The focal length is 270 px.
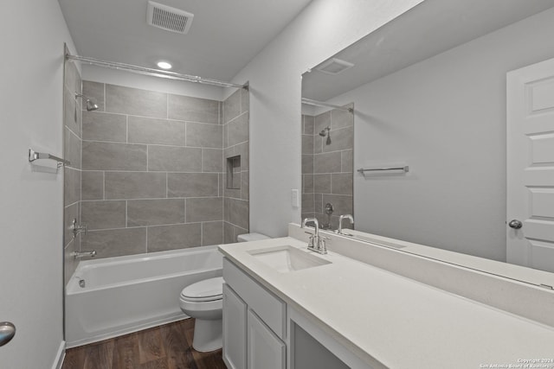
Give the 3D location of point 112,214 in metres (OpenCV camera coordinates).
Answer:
(-1.76, 0.33, 2.87)

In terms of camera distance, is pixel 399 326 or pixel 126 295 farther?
pixel 126 295

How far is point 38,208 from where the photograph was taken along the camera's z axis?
145cm

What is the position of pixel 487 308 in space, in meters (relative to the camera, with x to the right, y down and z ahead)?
(0.70, 0.41, 0.89)

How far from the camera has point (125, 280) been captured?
280 cm

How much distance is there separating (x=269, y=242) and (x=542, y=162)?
1430 millimetres

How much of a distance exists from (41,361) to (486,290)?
2.20m

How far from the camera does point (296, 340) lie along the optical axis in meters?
1.05

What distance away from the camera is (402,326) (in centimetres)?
77

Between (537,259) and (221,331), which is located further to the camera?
(221,331)

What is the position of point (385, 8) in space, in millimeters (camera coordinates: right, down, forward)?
(538, -875, 1324)

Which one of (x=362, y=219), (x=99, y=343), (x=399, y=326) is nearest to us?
(x=399, y=326)

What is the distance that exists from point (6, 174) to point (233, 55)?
2.08 meters

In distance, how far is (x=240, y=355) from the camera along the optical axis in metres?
1.48

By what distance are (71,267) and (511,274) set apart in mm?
2937

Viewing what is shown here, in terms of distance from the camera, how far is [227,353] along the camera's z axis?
1.67m

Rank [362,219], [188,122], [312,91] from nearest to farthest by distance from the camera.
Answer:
[362,219]
[312,91]
[188,122]

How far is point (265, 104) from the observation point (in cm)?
242

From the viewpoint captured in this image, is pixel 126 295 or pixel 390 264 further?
pixel 126 295

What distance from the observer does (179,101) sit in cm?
318

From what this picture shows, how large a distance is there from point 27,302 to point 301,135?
5.81 ft

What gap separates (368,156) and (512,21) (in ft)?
2.39

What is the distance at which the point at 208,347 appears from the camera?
2.02m
